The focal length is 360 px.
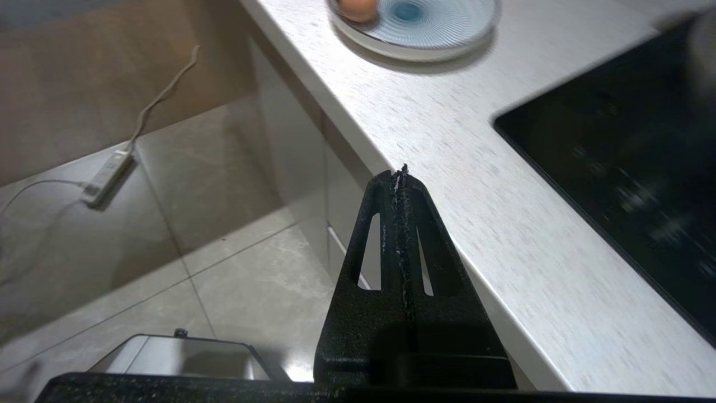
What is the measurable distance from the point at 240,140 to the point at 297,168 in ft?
2.298

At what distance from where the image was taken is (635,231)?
0.893 feet

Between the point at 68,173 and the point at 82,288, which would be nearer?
the point at 82,288

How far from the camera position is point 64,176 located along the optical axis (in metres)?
1.212

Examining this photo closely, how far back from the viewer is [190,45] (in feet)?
5.140

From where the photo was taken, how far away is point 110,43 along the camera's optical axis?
155.6cm

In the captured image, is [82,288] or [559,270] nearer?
[559,270]

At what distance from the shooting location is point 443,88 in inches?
13.60

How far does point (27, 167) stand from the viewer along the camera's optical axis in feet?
4.002

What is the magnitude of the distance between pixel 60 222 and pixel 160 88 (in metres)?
0.621

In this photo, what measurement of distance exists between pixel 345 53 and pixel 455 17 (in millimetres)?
128

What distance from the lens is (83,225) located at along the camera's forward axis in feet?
3.708

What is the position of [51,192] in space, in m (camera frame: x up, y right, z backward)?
(0.035, -1.020, -1.180)

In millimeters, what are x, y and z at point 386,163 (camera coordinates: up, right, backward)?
(32, 21, -301)

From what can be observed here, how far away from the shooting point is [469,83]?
35.1 cm

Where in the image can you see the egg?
[357,8]

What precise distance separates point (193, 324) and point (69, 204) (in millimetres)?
605

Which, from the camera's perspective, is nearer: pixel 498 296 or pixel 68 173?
pixel 498 296
